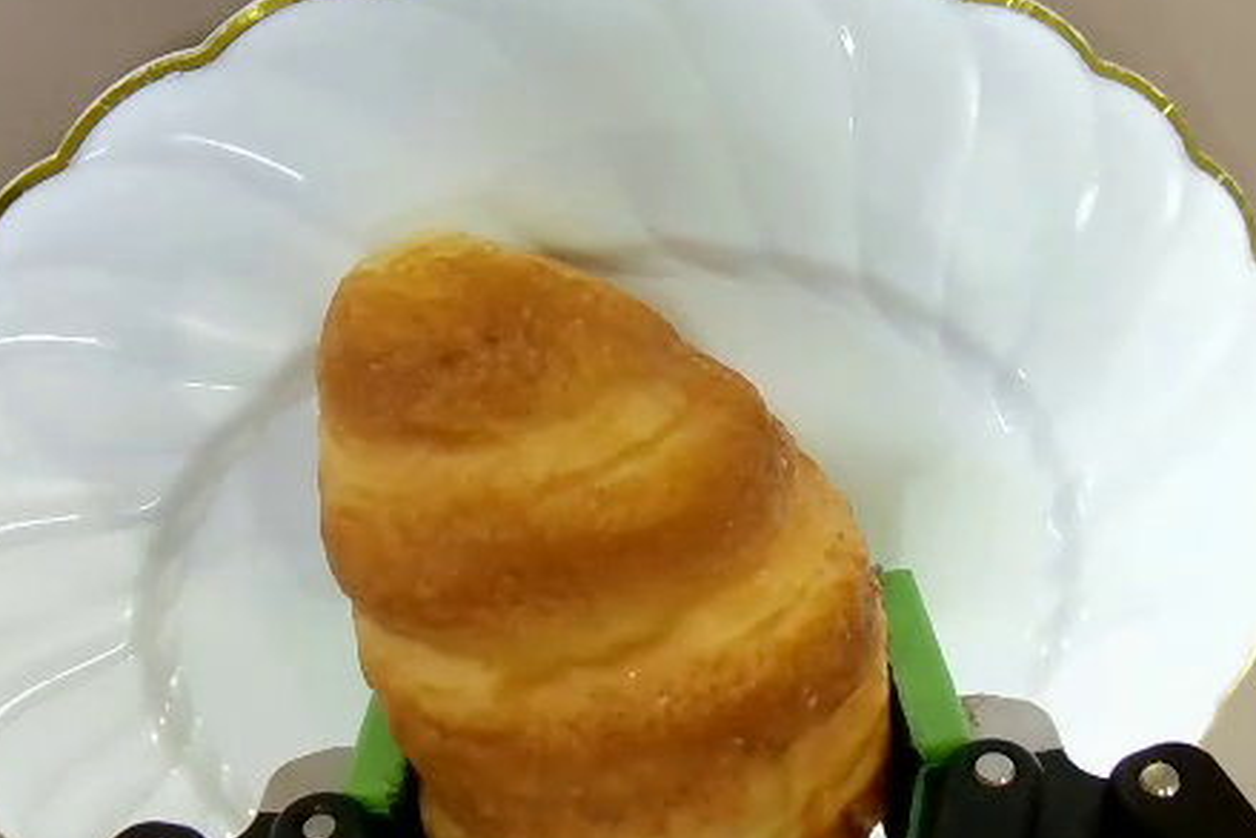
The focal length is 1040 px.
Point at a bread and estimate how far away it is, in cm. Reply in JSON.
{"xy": [602, 647], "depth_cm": 9.6}
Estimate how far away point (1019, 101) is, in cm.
10.6
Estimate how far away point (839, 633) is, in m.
0.104
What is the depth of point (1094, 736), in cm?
16.3
